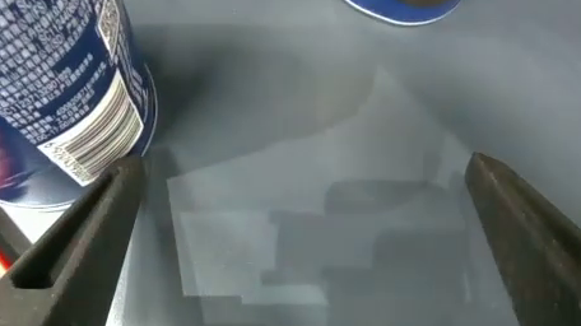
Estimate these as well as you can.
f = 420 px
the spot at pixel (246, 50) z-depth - 15.7 cm
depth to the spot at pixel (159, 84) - 14.6 cm
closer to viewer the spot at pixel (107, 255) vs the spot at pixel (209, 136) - the spot at pixel (107, 255)
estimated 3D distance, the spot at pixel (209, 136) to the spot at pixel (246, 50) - 3.7 cm
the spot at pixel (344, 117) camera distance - 15.8 cm
